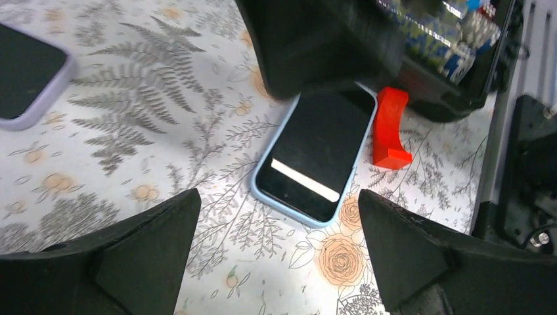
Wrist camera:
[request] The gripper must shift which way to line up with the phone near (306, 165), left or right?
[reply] right
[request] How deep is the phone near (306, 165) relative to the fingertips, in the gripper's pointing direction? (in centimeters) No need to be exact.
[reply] 7 centimeters
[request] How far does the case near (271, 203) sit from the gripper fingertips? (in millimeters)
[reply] 74 millimeters
